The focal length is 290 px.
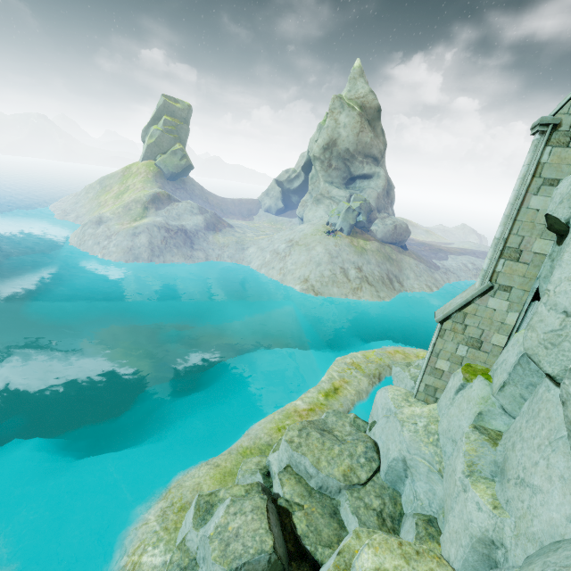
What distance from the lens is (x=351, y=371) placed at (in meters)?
21.3

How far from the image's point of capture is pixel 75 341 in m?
29.3

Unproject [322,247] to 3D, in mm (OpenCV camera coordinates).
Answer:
(5163, -5288, 39812)

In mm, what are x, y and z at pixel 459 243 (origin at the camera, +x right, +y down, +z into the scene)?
(43763, -10688, 72000)

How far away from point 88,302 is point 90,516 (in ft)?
89.5

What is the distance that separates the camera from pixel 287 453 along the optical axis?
32.1 ft

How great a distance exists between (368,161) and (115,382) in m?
49.2

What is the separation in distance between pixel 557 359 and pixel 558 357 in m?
0.06

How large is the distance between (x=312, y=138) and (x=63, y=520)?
62006 mm

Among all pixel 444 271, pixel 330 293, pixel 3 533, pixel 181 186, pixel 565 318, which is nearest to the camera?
pixel 565 318

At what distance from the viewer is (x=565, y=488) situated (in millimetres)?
4402

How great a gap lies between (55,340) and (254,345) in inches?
805

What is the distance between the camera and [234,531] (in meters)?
7.25

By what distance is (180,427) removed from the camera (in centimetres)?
1641

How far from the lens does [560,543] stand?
4082mm

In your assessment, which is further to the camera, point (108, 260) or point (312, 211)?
point (312, 211)

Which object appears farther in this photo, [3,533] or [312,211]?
[312,211]

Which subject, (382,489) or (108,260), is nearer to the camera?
(382,489)

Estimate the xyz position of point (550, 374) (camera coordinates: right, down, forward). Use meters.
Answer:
(4.72, 1.59, 5.10)

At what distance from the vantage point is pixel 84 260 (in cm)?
3828

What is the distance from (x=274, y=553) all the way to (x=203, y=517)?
2.52 meters

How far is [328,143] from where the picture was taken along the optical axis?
49156 mm

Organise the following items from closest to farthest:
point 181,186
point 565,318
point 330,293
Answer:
point 565,318 → point 330,293 → point 181,186
